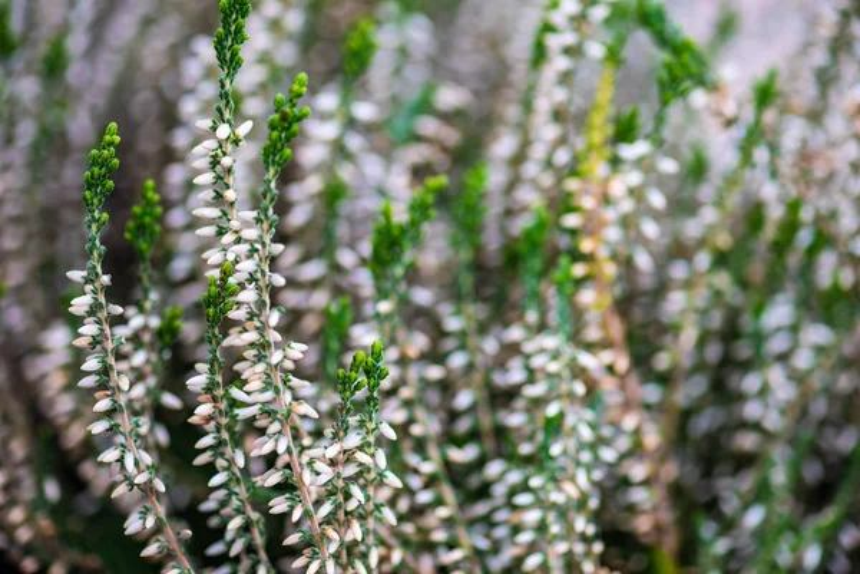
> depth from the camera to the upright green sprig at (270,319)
7.8 in
